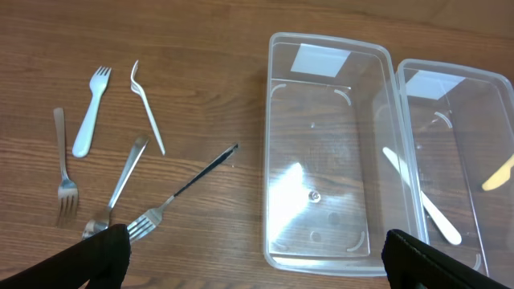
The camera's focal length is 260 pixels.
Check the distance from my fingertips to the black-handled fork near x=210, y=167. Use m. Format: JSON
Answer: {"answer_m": 0.306}
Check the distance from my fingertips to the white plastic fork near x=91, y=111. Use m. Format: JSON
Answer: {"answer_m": 0.403}
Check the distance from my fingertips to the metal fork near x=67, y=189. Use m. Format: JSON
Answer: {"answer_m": 0.366}
